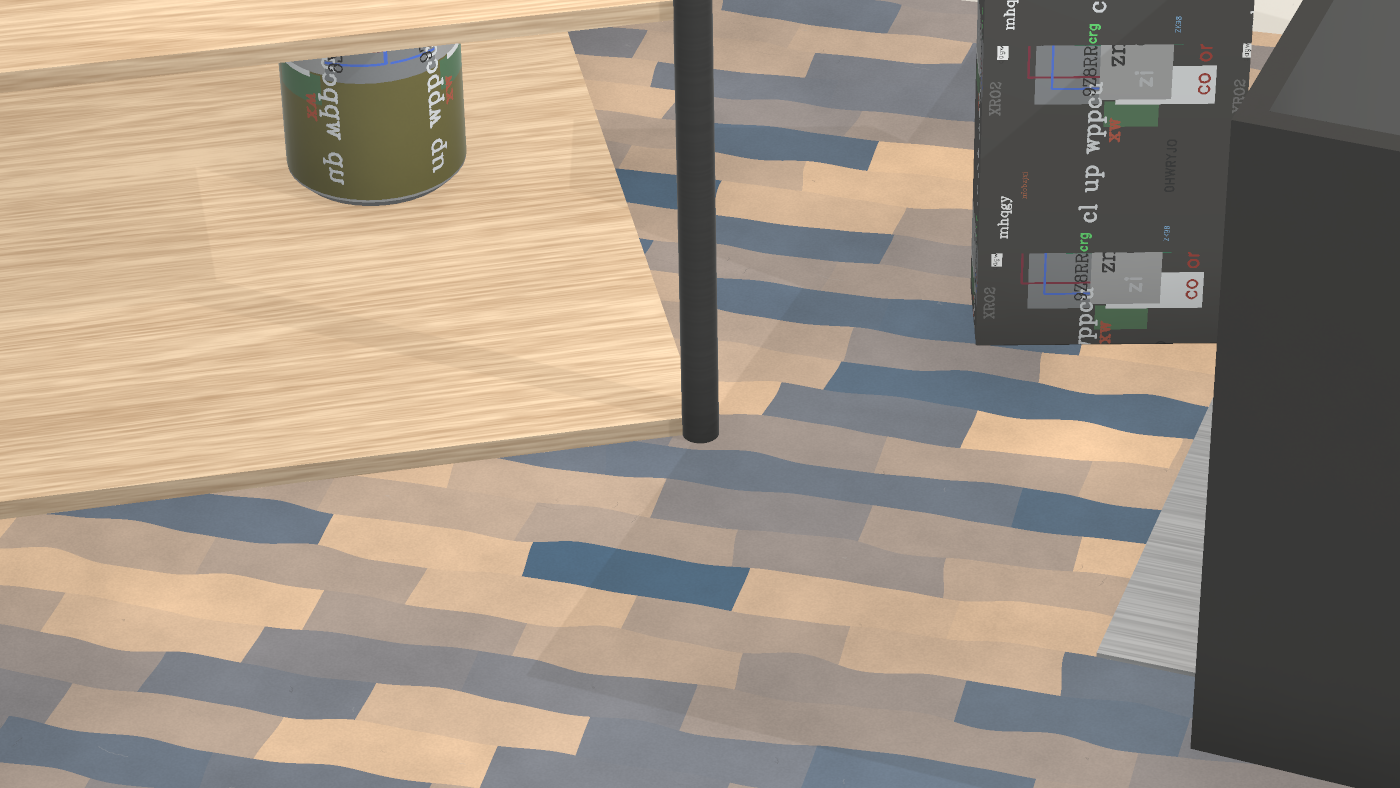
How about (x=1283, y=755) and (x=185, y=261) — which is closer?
(x=1283, y=755)

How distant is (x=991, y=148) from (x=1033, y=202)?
2.6 centimetres

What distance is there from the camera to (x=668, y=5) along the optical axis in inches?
51.58

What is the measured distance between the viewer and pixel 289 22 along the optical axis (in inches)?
51.23

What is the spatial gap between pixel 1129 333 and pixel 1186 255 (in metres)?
0.04

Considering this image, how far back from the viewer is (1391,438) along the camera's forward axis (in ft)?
3.85

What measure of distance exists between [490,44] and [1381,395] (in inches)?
21.20

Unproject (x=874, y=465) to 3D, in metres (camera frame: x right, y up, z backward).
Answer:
(0.058, -0.024, -1.386)

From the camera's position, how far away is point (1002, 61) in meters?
1.38

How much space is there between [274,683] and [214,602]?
0.05 metres

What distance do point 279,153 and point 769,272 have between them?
0.20m

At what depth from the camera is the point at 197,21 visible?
51.29 inches

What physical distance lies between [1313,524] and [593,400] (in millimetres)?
300

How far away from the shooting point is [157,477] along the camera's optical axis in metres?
1.38

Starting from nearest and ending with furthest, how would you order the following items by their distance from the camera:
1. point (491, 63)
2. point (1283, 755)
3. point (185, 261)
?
point (1283, 755)
point (185, 261)
point (491, 63)

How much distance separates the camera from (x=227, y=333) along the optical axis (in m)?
1.45

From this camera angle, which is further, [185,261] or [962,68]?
[962,68]

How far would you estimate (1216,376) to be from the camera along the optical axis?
3.886ft

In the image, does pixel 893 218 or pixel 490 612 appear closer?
pixel 490 612

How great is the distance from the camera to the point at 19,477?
1376mm

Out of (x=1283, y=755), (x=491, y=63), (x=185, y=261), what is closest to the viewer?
(x=1283, y=755)

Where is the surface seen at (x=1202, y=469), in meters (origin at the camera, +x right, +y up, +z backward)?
(0.166, -0.025, -1.379)

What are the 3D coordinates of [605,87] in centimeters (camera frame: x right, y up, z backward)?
(-3.6, 11.7, -159.6)
